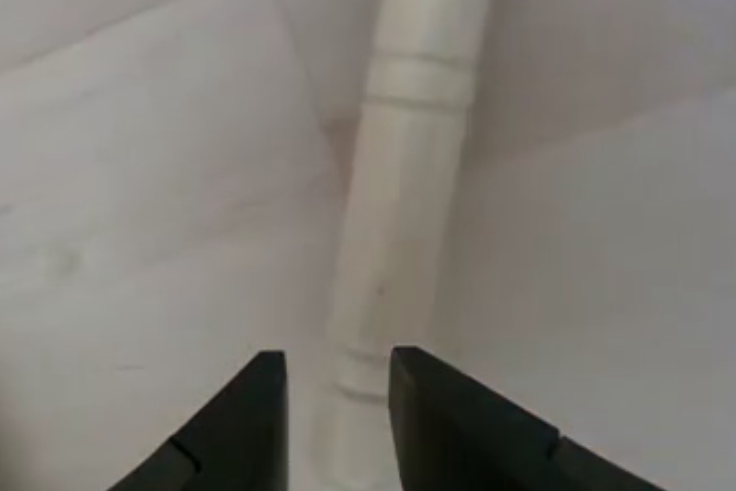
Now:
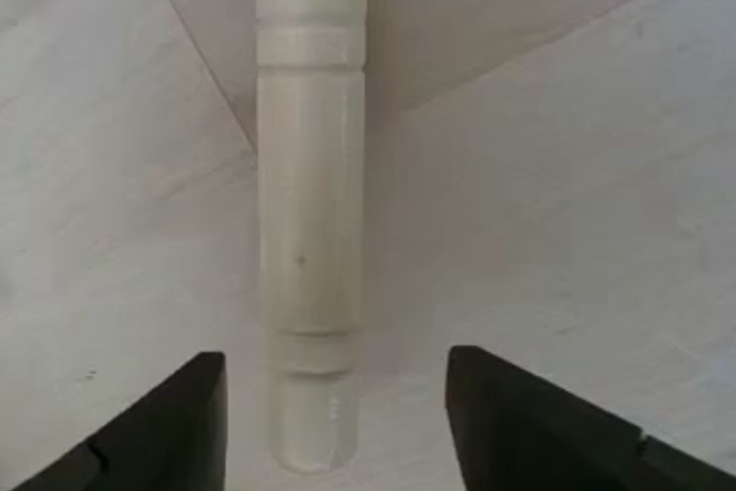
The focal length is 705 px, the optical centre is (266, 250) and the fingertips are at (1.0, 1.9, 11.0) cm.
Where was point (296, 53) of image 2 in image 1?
[406, 88]
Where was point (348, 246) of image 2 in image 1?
[422, 279]
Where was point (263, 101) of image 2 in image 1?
[366, 128]
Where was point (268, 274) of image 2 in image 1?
[339, 293]
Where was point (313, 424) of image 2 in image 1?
[359, 444]
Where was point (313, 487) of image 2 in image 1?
out of view
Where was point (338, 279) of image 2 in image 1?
[407, 308]
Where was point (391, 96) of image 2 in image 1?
[488, 141]
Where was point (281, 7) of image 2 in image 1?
[399, 43]
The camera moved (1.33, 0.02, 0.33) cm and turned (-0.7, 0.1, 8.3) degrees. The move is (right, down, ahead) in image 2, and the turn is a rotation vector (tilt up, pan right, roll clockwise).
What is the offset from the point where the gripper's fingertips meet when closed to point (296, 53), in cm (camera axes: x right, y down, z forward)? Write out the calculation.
In image 1: (406, 88)
Lens distortion: small
With the camera's turn undone = (406, 88) rotated by (0.7, -0.1, -8.3) degrees = (380, 60)
Parallax in x = 380 - 296 = 84 px
Pixels from centre = 380 - 266 = 114 px
Depth = (focal length * move right - pixels from centre * move ahead) / parallax = (705 * 1.33 - 114 * 0.33) / 84 = (937.65 - 37.62) / 84 = 900.03 / 84 = 10.7 cm
Right of the camera = (x - centre x) * depth / focal length = (296 - 266) * 10.7 / 705 = 0.5 cm
Down from the camera = (y - centre y) * depth / focal length = (53 - 250) * 10.7 / 705 = -3.0 cm
From the fingertips = (right, down, depth) - fingertips = (0.5, -3.0, 10.7) - (1.0, 1.9, 11.0) = (-0.5, -4.9, -0.3) cm
If I closed now, would that point be between the fingertips? no
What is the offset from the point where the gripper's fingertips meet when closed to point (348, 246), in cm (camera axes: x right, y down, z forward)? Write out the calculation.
In image 1: (422, 279)
Lens distortion: small
With the camera's turn undone = (422, 279) rotated by (0.7, -0.1, -8.3) degrees = (423, 248)
Parallax in x = 423 - 348 = 75 px
Pixels from centre = 423 - 266 = 157 px
Depth = (focal length * move right - pixels from centre * move ahead) / parallax = (705 * 1.33 - 157 * 0.33) / 75 = (937.65 - 51.81) / 75 = 885.84 / 75 = 11.8 cm
Right of the camera = (x - centre x) * depth / focal length = (348 - 266) * 11.8 / 705 = 1.4 cm
Down from the camera = (y - centre y) * depth / focal length = (246 - 250) * 11.8 / 705 = -0.1 cm
From the fingertips = (right, down, depth) - fingertips = (1.4, -0.1, 11.8) - (1.0, 1.9, 11.0) = (0.4, -2.0, 0.8) cm
If I closed now, would that point be between the fingertips? maybe
